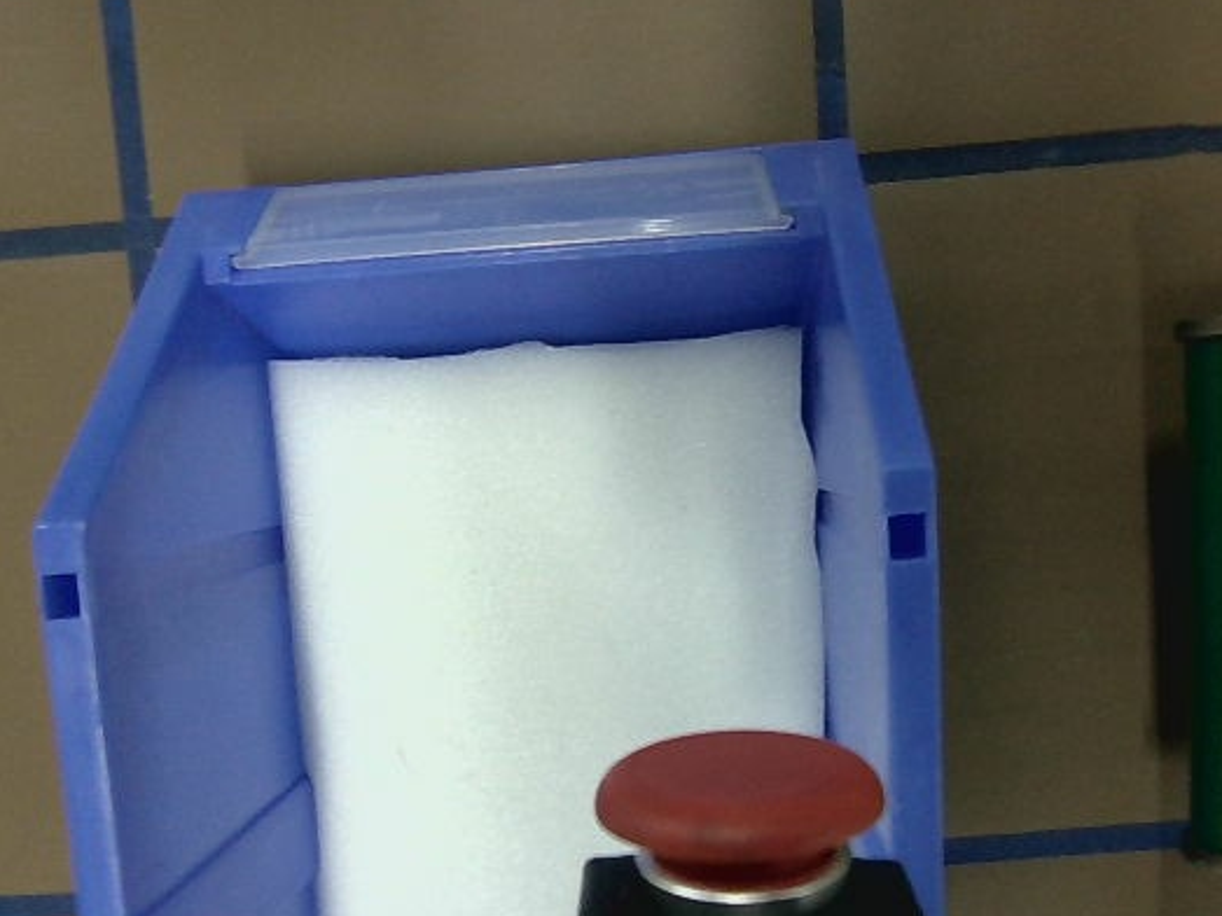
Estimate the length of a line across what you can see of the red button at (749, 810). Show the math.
Actual size ≈ 3.7 cm
Opposite edges: (596, 810), (879, 810)
Apparent size = 879 - 596 = 283 px
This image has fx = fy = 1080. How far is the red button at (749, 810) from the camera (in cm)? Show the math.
Depth = focal length * actual size / apparent size = 1080 * 3.7 / 283 = 14.1 cm
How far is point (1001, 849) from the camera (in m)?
0.389
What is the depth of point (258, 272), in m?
0.308
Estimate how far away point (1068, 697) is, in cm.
38.3
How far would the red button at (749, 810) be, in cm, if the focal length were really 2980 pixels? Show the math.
Depth = focal length * actual size / apparent size = 2980 * 3.7 / 283 = 39.0 cm
